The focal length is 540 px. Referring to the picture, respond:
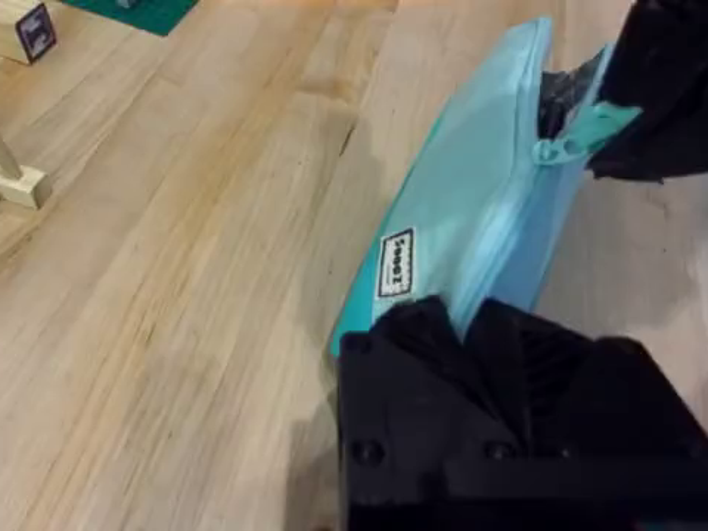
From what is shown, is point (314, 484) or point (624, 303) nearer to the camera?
point (314, 484)

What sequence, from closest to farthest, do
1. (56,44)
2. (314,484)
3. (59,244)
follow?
(314,484) < (59,244) < (56,44)

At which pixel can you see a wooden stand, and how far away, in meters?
[6, 182], 0.271 meters

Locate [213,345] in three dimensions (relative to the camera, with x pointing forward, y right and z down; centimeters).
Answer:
(25.7, -6.8, 3.9)

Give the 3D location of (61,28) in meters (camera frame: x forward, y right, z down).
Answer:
(0.364, -0.202, -0.164)

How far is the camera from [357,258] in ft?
0.979

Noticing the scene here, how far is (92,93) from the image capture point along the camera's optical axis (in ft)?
1.100

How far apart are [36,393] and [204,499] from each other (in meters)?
0.090

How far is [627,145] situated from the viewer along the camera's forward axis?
17.9 centimetres

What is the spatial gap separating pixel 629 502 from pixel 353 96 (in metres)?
0.321

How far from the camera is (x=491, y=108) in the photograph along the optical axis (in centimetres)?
21.7

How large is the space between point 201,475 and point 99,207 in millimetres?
157

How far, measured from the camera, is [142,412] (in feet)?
0.771

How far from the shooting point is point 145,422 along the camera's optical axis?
0.764 feet

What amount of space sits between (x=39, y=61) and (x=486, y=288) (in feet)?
1.073

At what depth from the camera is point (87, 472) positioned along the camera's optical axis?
0.717 ft

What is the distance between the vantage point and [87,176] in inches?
11.81

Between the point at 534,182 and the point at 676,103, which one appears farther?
the point at 534,182
